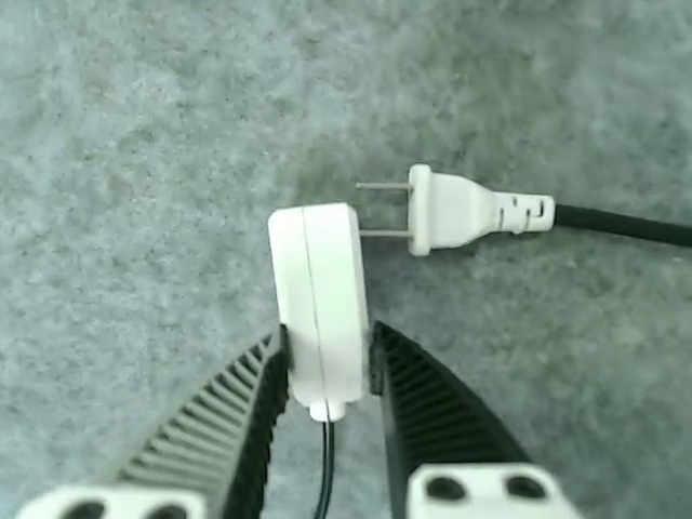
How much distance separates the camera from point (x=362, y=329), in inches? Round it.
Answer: 5 inches
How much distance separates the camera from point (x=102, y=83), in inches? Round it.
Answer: 5 inches
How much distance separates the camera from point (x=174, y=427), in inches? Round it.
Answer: 3 inches
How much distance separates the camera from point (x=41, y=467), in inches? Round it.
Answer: 6 inches
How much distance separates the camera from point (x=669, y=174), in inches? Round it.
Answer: 5 inches
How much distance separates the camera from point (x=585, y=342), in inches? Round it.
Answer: 6 inches
